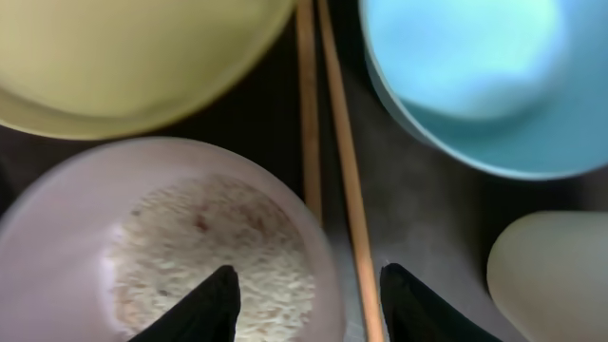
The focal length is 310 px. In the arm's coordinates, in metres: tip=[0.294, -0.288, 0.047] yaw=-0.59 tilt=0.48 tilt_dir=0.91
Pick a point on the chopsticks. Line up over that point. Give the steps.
Chopsticks: pixel (345, 145)
Going straight down, the gripper lands at: (300, 253)
Offset right in the picture ≈ 0.020 m
Offset up in the picture ≈ 0.047 m
Picture right, in the arm's axes = (cos(yaw), sin(yaw)) = (cos(-0.59), sin(-0.59)) = (0.831, -0.556)
Picture up, in the arm's axes = (-sin(yaw), cos(yaw)) = (0.556, 0.831)
Move = offset right × picture right + offset up × picture up = 0.020 × (0.831, -0.556) + 0.047 × (0.556, 0.831) = (0.043, 0.028) m
New position = tip + move = (0.294, -0.288) + (0.043, 0.028) = (0.337, -0.260) m
Distance to move = √(0.043² + 0.028²) = 0.051 m
Lined up to begin with (within 0.02 m)? 0.051 ≥ 0.02, so no
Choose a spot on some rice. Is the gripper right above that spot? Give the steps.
Rice: pixel (209, 237)
Going straight down, the gripper lands at: (300, 253)
Offset right in the picture ≈ -0.039 m
Offset up in the picture ≈ 0.006 m
Picture right, in the arm's axes = (cos(yaw), sin(yaw)) = (cos(-0.59), sin(-0.59)) = (0.831, -0.556)
Picture up, in the arm's axes = (-sin(yaw), cos(yaw)) = (0.556, 0.831)
Move = offset right × picture right + offset up × picture up = -0.039 × (0.831, -0.556) + 0.006 × (0.556, 0.831) = (-0.029, 0.027) m
New position = tip + move = (0.294, -0.288) + (-0.029, 0.027) = (0.265, -0.261) m
Distance to move = √((-0.029)² + 0.027²) = 0.040 m
Lined up (within 0.02 m)? 0.040 ≥ 0.02, so no
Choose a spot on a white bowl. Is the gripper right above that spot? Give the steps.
White bowl: pixel (57, 218)
Going straight down, the gripper lands at: (300, 253)
Offset right in the picture ≈ -0.099 m
Offset up in the picture ≈ 0.015 m
Picture right, in the arm's axes = (cos(yaw), sin(yaw)) = (cos(-0.59), sin(-0.59)) = (0.831, -0.556)
Picture up, in the arm's axes = (-sin(yaw), cos(yaw)) = (0.556, 0.831)
Move = offset right × picture right + offset up × picture up = -0.099 × (0.831, -0.556) + 0.015 × (0.556, 0.831) = (-0.074, 0.068) m
New position = tip + move = (0.294, -0.288) + (-0.074, 0.068) = (0.220, -0.220) m
Distance to move = √((-0.074)² + 0.068²) = 0.100 m
Lined up (within 0.02 m)? 0.100 ≥ 0.02, so no
